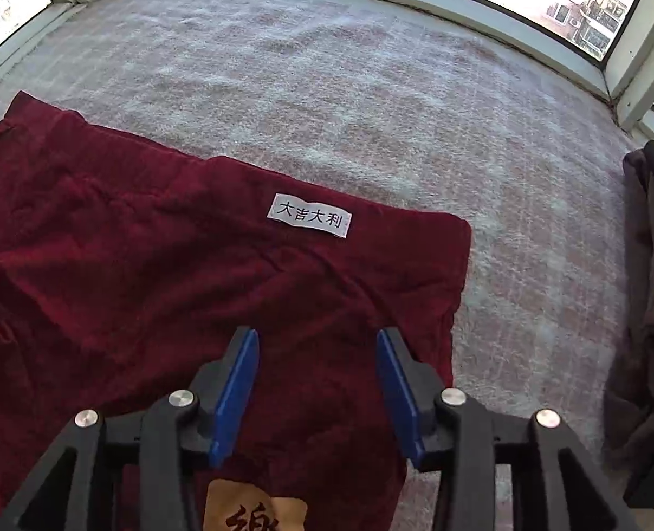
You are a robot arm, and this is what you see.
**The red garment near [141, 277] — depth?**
Around 13 cm.

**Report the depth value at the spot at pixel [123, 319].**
Around 12 cm.

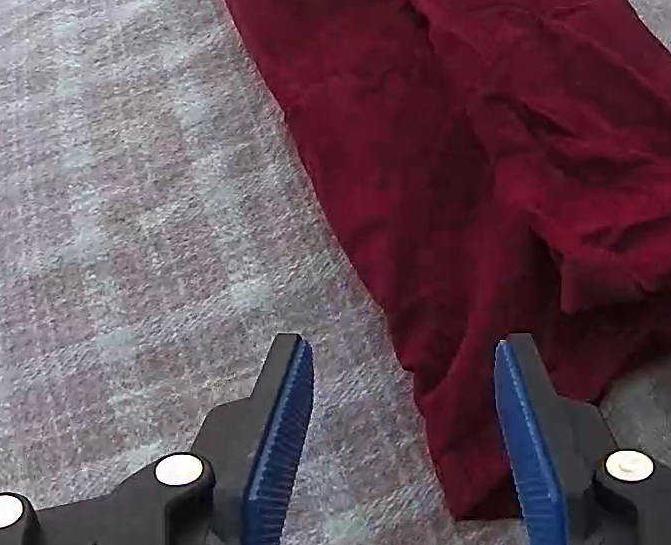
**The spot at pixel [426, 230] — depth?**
Around 18 cm.

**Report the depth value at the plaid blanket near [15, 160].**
Around 22 cm.

